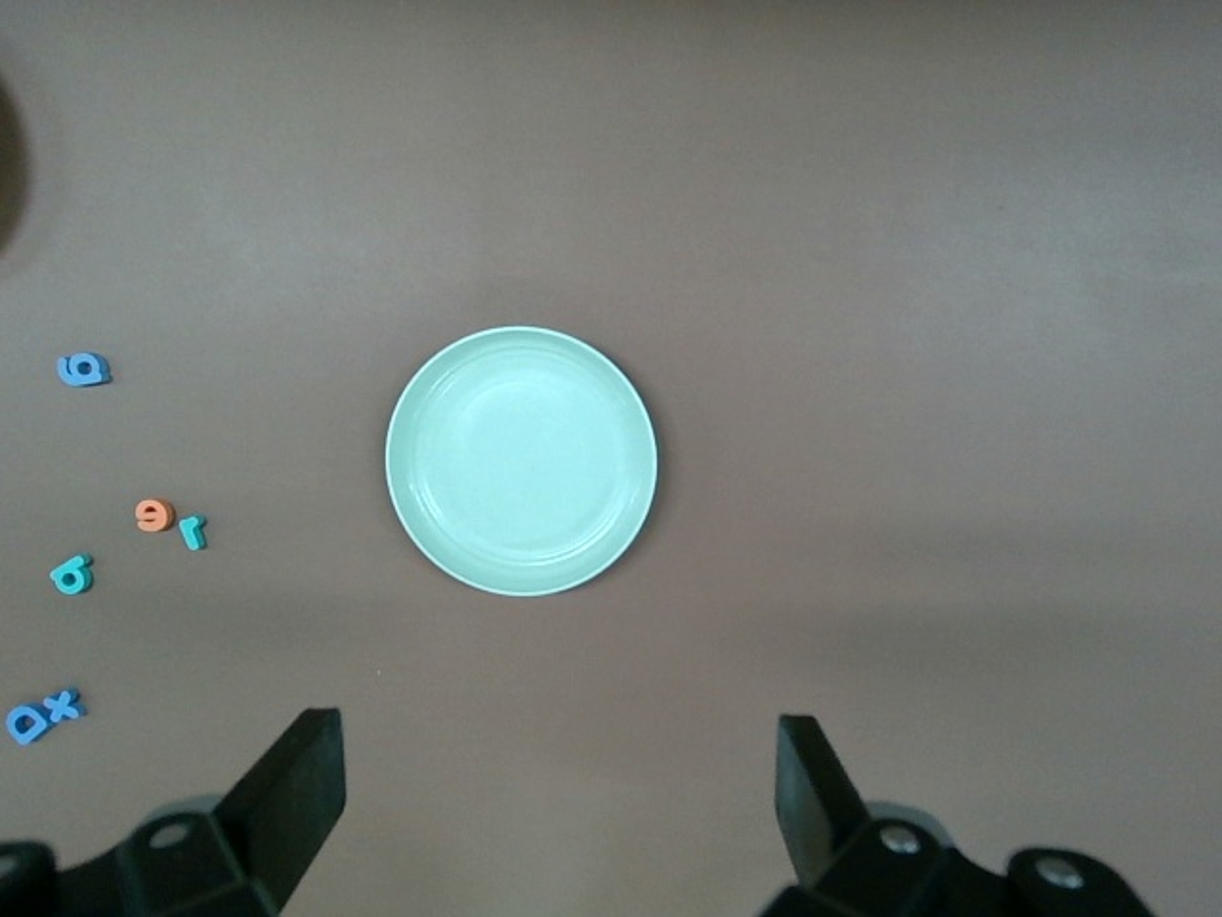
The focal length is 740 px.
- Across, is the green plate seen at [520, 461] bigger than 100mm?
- Yes.
